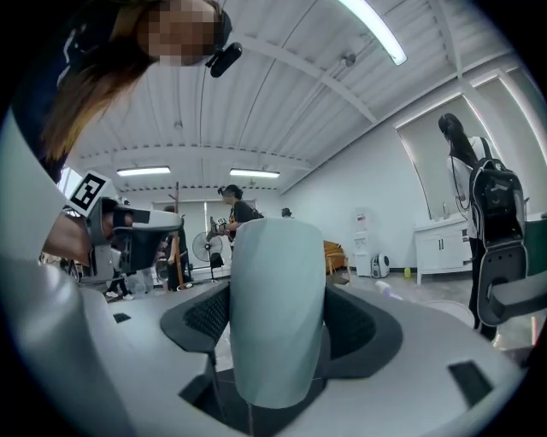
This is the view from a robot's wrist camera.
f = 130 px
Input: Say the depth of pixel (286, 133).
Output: 235 cm
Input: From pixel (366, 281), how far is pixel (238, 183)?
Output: 448 cm
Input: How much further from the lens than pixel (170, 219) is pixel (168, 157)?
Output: 189 cm
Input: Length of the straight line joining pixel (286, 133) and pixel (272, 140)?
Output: 35 cm
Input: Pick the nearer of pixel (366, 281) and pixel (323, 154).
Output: pixel (366, 281)
